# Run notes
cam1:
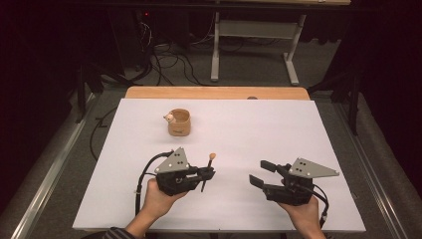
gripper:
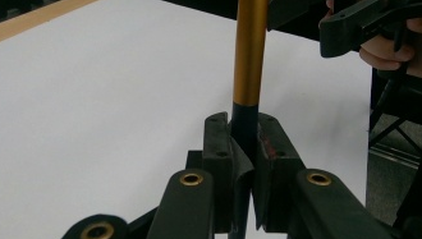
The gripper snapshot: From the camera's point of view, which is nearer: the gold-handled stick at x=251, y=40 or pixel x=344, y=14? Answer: gold-handled stick at x=251, y=40
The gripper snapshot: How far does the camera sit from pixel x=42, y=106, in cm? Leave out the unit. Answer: 31
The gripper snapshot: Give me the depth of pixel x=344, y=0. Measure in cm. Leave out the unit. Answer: 23
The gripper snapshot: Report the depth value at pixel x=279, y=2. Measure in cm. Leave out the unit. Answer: 21
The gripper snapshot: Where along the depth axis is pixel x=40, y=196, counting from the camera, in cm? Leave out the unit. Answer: 23
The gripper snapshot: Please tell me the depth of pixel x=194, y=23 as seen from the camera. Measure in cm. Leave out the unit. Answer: 49
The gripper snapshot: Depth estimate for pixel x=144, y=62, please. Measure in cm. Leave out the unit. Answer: 39
